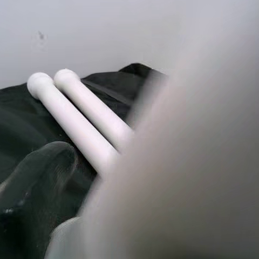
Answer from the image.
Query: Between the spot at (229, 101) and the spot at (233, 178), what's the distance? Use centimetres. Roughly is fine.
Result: About 4 cm.
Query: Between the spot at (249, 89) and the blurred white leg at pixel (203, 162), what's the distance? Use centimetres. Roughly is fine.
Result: About 5 cm.
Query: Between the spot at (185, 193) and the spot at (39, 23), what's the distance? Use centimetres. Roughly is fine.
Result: About 38 cm.
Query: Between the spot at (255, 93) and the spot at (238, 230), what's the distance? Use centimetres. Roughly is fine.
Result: About 6 cm.
